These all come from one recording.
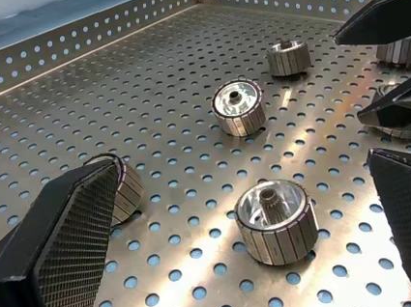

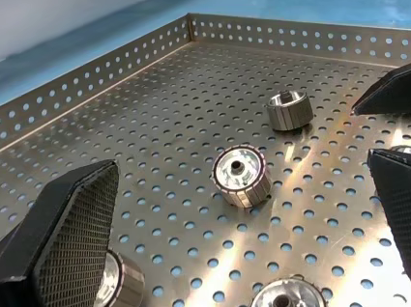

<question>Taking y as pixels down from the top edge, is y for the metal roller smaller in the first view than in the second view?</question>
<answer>no</answer>
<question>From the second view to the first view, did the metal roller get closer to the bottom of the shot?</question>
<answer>yes</answer>
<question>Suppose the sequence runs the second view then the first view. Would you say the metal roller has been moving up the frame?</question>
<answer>no</answer>
